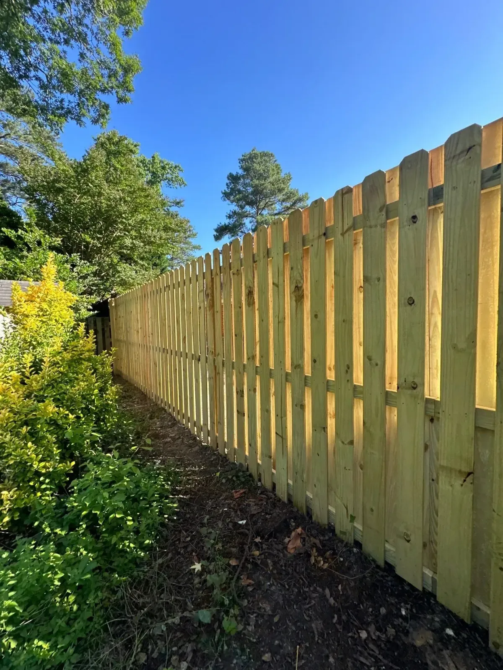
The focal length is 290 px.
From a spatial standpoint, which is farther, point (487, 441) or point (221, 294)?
point (221, 294)

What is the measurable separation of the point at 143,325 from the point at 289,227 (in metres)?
4.52

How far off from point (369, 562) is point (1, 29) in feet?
37.2

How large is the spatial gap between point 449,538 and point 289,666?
841 millimetres

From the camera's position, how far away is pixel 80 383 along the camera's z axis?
2.59m

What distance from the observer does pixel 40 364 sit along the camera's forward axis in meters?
2.82

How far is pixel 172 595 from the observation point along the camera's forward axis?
1.54m

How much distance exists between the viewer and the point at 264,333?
2340 millimetres

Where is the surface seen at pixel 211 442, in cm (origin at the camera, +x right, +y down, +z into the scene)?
(-46, 123, 329)

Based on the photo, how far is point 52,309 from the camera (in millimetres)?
3814

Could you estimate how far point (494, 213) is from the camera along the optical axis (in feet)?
3.63

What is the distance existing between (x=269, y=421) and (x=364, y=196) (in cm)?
170

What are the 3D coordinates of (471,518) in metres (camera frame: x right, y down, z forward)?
(0.87, 0.73, 1.15)

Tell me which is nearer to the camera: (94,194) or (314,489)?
(314,489)

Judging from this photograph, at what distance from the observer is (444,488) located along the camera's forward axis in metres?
1.22

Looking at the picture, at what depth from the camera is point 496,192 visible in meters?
1.10

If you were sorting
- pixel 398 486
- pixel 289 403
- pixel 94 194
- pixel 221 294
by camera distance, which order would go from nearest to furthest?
pixel 398 486
pixel 289 403
pixel 221 294
pixel 94 194

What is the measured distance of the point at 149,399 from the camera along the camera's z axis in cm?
550

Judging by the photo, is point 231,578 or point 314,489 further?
point 314,489

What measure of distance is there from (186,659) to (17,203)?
18386mm

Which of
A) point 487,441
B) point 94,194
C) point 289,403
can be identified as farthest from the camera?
point 94,194

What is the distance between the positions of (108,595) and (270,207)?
21.8m

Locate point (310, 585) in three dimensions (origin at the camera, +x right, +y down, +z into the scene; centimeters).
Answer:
(30, 128, 148)
